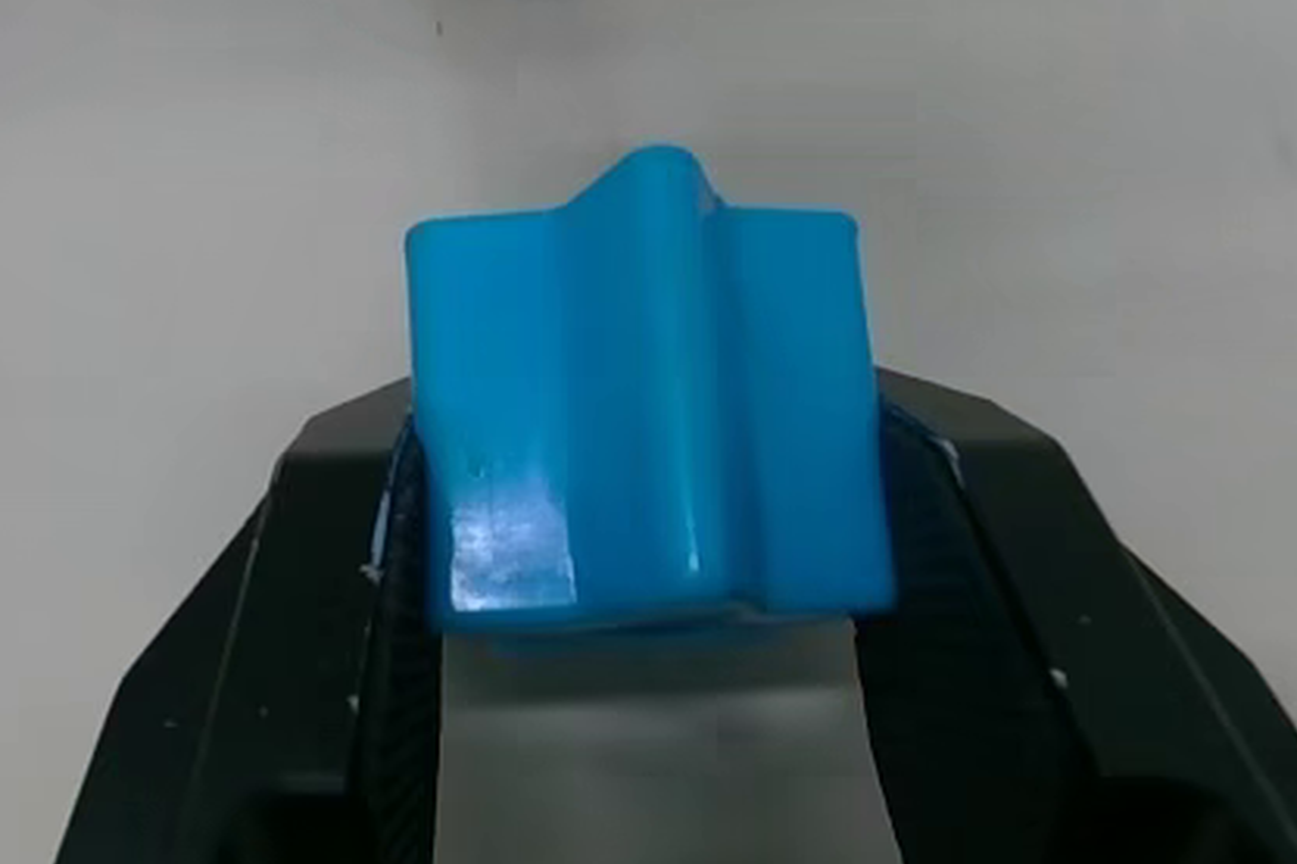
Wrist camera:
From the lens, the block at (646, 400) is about 7.4 centimeters away.
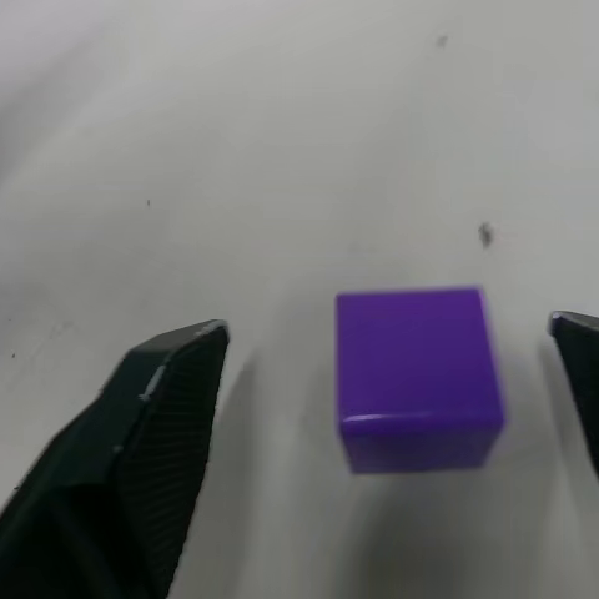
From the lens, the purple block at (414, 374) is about 8.6 centimeters away.
